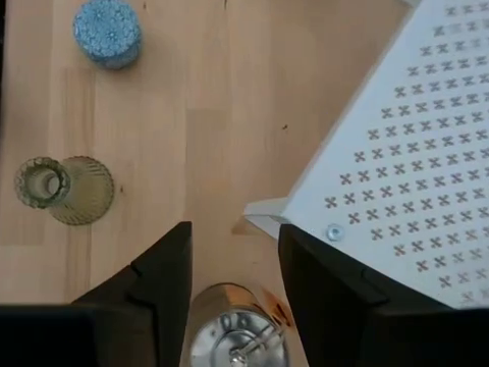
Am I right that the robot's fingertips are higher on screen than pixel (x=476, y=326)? Yes
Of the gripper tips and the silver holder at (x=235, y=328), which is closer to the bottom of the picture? The silver holder at (x=235, y=328)
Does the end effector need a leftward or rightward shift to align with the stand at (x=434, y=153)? Right
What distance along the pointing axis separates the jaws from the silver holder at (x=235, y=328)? About 9.3 centimeters
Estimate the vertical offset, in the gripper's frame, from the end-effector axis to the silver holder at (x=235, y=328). Down 12.9 centimeters
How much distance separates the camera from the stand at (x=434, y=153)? About 19.3 centimeters
